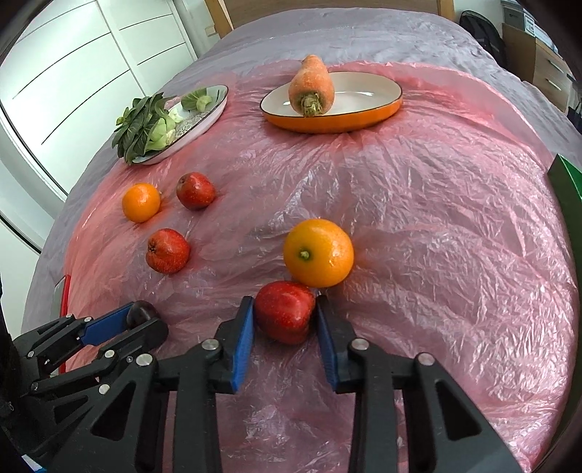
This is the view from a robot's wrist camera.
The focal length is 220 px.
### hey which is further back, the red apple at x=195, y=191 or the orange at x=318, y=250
the red apple

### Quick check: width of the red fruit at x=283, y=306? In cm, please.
2.8 cm

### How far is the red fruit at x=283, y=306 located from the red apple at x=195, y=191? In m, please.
0.116 m

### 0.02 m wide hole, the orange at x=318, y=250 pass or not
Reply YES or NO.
NO

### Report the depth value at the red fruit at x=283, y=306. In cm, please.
10.0 cm

